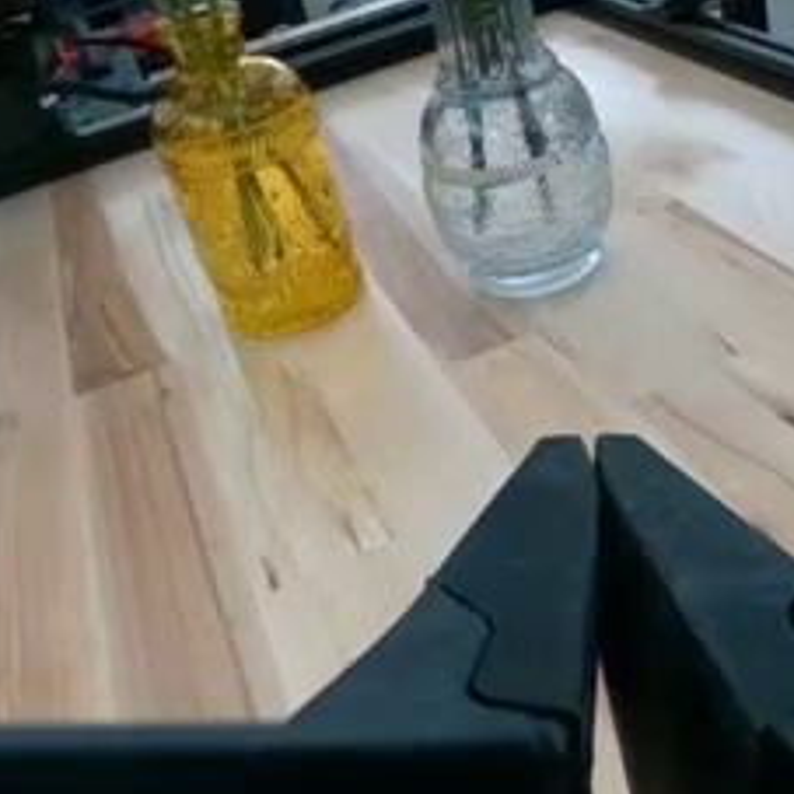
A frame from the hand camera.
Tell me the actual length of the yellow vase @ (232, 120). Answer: 13 cm
